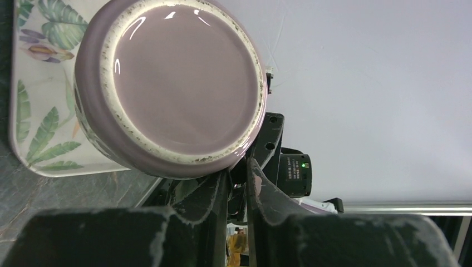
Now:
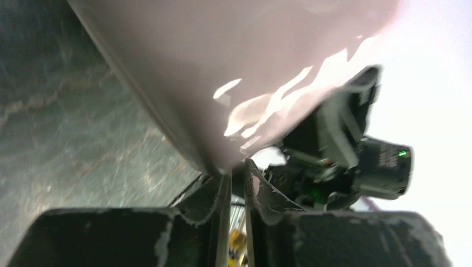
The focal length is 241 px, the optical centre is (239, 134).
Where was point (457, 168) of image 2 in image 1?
[378, 106]
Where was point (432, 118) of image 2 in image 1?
[336, 73]
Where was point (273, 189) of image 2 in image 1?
on the gripper
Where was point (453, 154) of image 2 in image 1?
[369, 95]
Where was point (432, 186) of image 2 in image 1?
[367, 129]
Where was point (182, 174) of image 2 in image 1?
hidden
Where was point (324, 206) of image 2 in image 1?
hidden
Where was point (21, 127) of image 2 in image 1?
out of view
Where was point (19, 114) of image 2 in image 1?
out of view
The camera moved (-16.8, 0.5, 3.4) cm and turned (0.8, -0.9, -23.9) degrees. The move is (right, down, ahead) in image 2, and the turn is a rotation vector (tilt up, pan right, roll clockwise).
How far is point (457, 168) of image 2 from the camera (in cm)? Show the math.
Same point in image 1: (378, 106)
Lens distortion: small
Corrected for the turn = (378, 106) rotated by (-0.8, 0.9, 23.9) degrees = (382, 169)
Disparity in x = 382 − 457 = -75 px
Pixels from centre = 382 − 239 = 143 px
Depth = (focal length × move right − pixels from centre × move ahead) ÷ disparity = (241 × (-16.8) − 143 × 3.4) ÷ (-75) = (-4048.8 − 486.2) ÷ (-75) = -4535 ÷ (-75) = 60.5 cm
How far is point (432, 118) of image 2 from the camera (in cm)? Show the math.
Same point in image 1: (336, 73)
Lens distortion: small
Corrected for the turn = (336, 73) rotated by (-0.8, 0.9, 23.9) degrees = (356, 122)
Disparity in x = 356 − 432 = -76 px
Pixels from centre = 356 − 239 = 117 px
Depth = (focal length × move right − pixels from centre × move ahead) ÷ disparity = (241 × (-16.8) − 117 × 3.4) ÷ (-76) = (-4048.8 − 397.8) ÷ (-76) = -4446.6 ÷ (-76) = 58.5 cm
